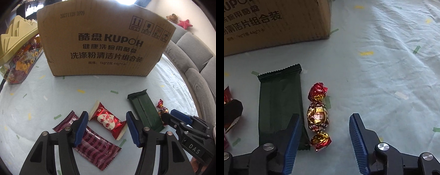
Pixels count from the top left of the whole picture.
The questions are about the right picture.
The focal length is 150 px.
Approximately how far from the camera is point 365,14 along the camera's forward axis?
20.3 centimetres

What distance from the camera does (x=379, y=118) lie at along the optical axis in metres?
0.13

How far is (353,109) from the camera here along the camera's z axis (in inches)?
5.47

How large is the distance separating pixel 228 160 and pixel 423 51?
0.666 ft

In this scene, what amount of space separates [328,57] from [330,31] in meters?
0.04

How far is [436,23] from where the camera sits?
0.17m

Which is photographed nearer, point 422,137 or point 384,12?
point 422,137

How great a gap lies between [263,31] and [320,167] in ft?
0.55

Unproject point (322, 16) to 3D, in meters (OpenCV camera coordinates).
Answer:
(-0.010, -0.079, 0.158)

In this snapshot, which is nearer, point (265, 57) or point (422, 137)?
point (422, 137)

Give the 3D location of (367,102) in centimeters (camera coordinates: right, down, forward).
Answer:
(3.3, 1.4, 14.0)

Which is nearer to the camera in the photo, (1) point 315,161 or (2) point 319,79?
(1) point 315,161

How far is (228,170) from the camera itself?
0.05m

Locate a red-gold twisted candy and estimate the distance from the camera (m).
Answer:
(318, 116), 0.123 m

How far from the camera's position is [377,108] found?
135 millimetres

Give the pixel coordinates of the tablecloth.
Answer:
(411, 66)

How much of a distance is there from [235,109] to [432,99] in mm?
194

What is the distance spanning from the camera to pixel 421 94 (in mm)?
132

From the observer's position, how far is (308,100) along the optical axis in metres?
0.15
